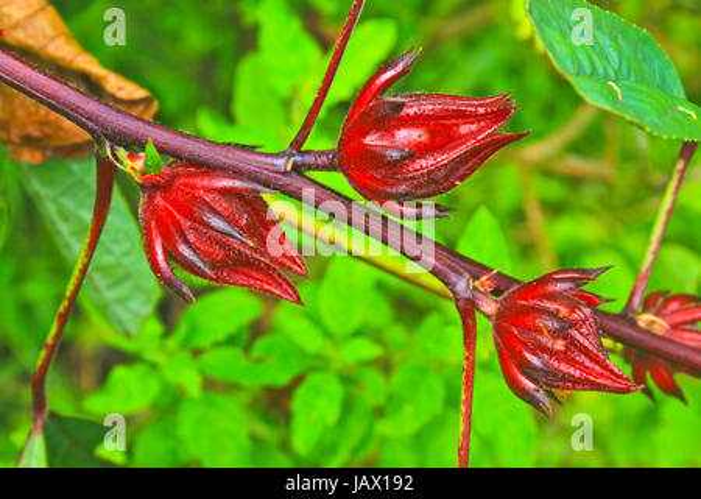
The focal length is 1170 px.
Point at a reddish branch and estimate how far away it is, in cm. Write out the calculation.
Pixel: (72, 290)
Opposite edges: (35, 431), (109, 162)
Size in pixels = sqrt((109 - 35)^2 + (431 - 162)^2) = 279 px
Physical size ≈ 7.2 cm
Distance from the camera = focal length * physical size / size in pixels = 1170 * 7.2 / 279 = 30.2 cm
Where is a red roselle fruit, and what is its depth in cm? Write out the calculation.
Pixel: (418, 138)
Opposite edges: (338, 150), (524, 134)
Size in pixels = sqrt((524 - 338)^2 + (150 - 134)^2) = 187 px
Physical size ≈ 4.2 cm
Distance from the camera = focal length * physical size / size in pixels = 1170 * 4.2 / 187 = 26.3 cm
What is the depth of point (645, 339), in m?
0.30
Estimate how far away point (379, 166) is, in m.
0.27
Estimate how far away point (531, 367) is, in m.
0.28
